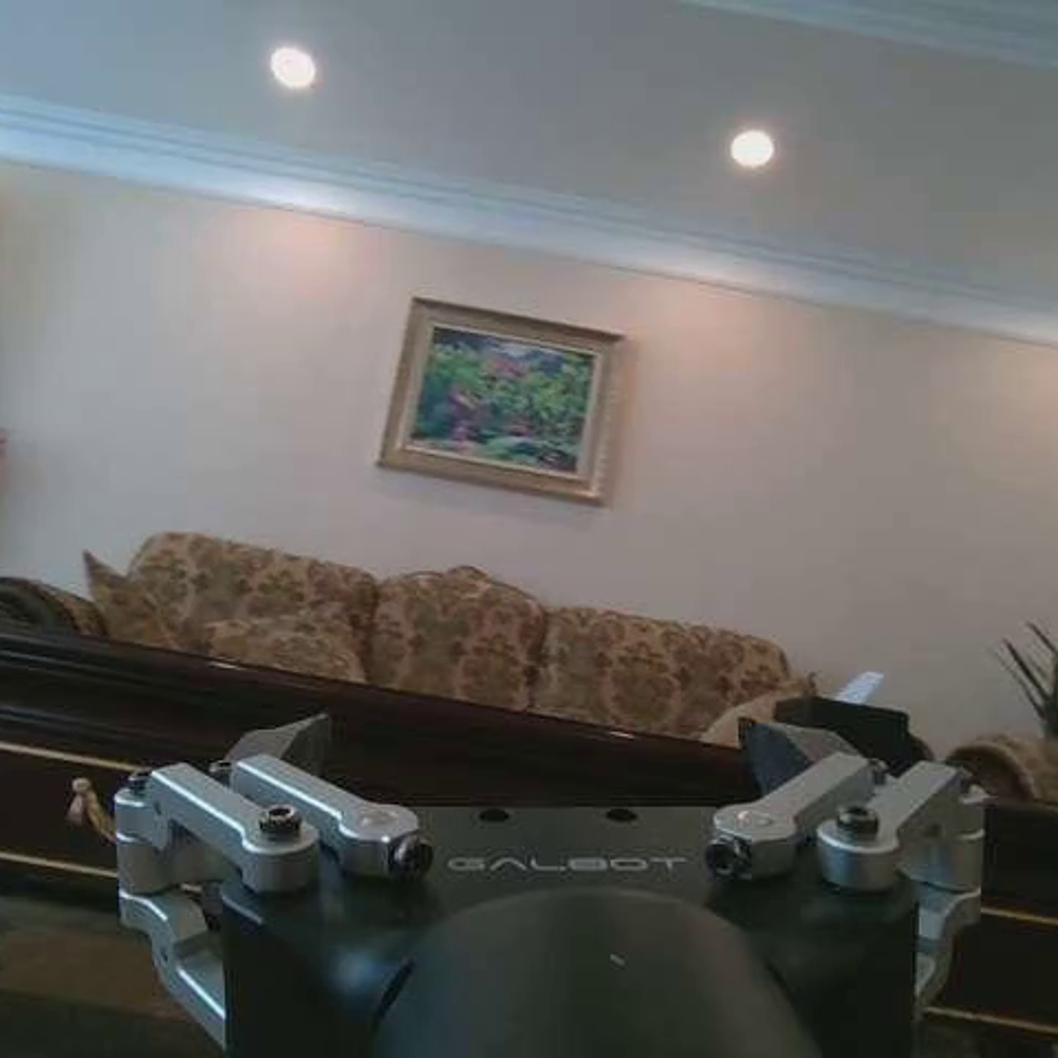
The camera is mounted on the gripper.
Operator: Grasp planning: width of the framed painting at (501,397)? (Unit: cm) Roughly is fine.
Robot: 81 cm.
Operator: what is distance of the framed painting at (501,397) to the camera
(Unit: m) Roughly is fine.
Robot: 3.20 m.
